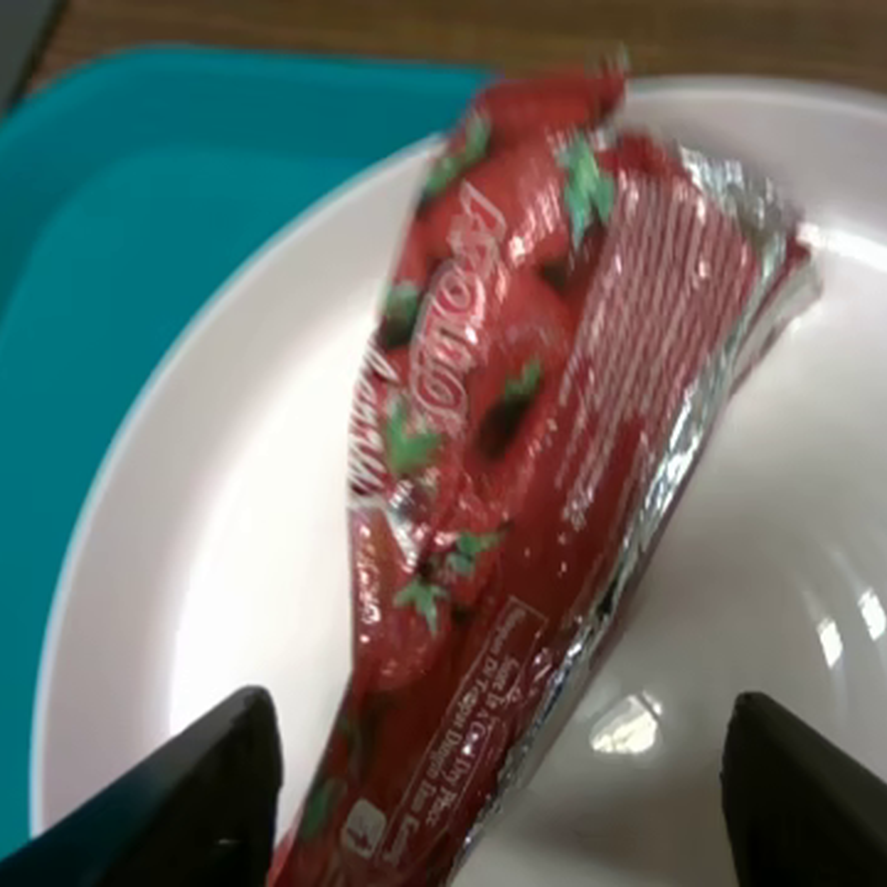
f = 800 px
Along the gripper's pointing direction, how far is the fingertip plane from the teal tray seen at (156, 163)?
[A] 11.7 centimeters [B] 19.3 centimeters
A
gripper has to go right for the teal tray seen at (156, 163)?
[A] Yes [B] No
B
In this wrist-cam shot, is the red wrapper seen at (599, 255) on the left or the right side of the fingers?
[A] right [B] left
A
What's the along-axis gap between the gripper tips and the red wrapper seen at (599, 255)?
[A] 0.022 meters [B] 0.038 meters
B
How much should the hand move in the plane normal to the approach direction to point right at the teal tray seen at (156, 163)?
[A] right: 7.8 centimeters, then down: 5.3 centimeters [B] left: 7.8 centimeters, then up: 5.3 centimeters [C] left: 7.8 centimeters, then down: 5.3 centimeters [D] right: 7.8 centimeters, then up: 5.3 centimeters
B
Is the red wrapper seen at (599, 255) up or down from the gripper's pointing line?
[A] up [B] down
A
